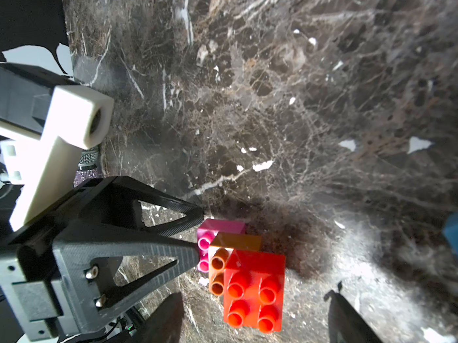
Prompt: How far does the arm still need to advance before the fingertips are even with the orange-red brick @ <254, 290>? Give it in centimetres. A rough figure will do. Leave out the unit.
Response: 2

